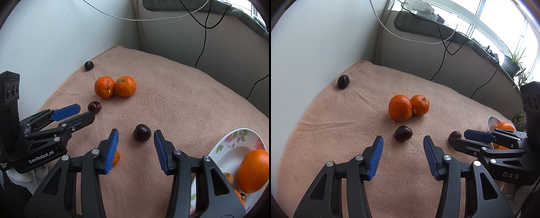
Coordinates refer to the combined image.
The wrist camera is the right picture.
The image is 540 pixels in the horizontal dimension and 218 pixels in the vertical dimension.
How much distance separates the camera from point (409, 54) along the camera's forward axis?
14.15 inches

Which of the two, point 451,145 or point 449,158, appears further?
point 451,145

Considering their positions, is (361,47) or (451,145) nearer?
(451,145)

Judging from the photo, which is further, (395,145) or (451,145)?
(451,145)

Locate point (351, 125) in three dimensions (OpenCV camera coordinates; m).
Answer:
(-0.074, 0.021, 0.134)

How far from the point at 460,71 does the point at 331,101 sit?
17.99 inches

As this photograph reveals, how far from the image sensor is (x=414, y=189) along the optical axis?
9.9 centimetres

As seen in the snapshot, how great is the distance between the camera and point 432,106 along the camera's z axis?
0.697 ft

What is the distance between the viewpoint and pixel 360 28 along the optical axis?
183 mm

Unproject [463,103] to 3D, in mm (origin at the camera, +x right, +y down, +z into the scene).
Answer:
(174, -22, 262)

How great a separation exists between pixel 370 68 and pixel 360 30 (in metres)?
0.11

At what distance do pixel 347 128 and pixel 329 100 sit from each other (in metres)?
0.07

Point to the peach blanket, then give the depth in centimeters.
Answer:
(338, 127), 12.4 centimeters

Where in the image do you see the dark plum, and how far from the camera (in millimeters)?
(403,135), 133 millimeters

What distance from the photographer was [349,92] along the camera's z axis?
0.568 feet

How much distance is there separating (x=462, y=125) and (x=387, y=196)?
0.20 metres

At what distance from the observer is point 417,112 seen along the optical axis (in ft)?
0.57

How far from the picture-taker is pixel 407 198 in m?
0.09

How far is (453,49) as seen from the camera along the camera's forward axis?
31.4 cm
